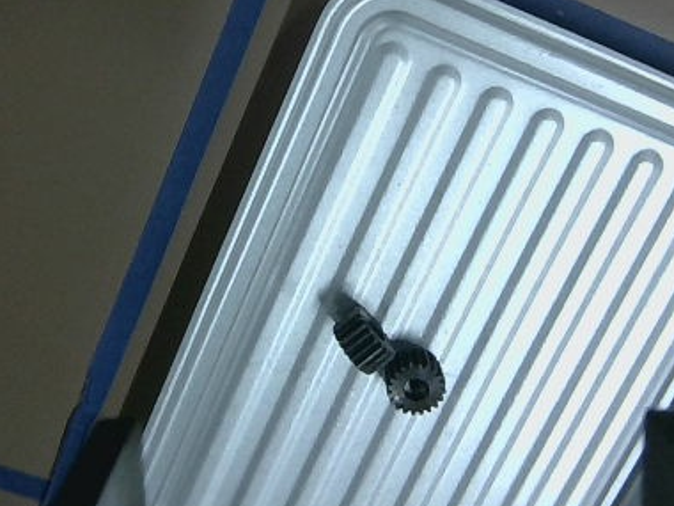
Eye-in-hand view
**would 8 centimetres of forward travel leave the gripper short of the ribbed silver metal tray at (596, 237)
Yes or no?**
Yes

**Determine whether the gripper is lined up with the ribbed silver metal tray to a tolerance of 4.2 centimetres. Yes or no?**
No

